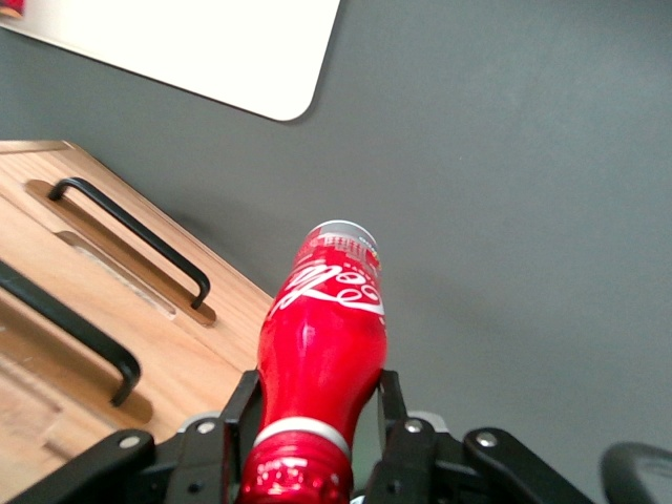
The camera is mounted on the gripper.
**Question:** Estimate the camera's range to pixel (502,147). [inches] Format: JSON
**Answer:** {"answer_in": 18.3}

**Question:** Am I right that pixel (293,114) is closer to the camera than pixel (329,326), or not? Format: JSON
**Answer:** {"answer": false}

**Question:** With pixel (245,92) as zero, what's the depth of pixel (513,368)? [inches] Format: JSON
**Answer:** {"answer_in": 3.8}

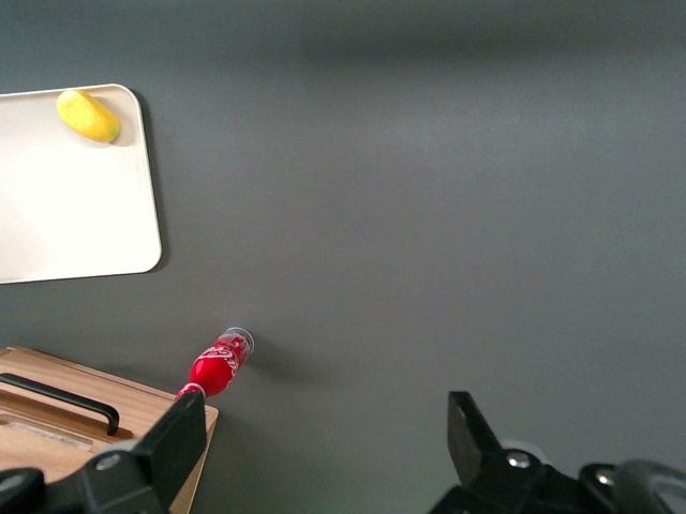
**Question:** Estimate the camera's range to pixel (608,180). [inches] Format: JSON
**Answer:** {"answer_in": 23.2}

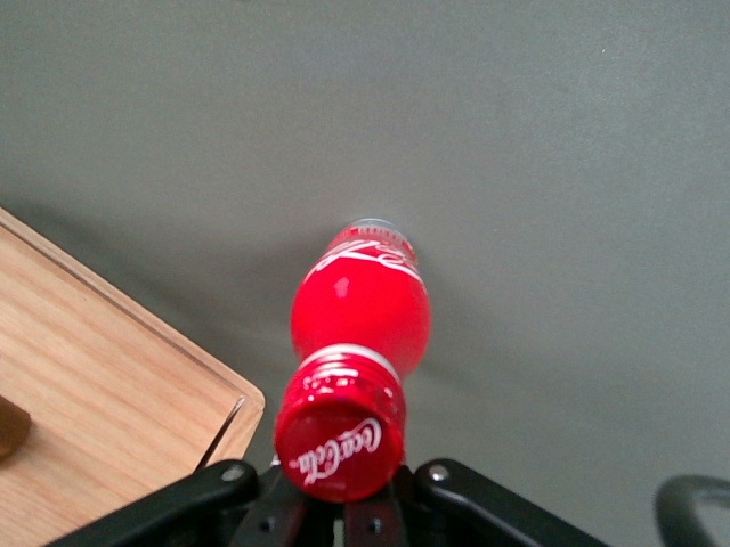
**Question:** Estimate the camera's range to pixel (675,48). [inches] Format: JSON
**Answer:** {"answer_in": 9.4}

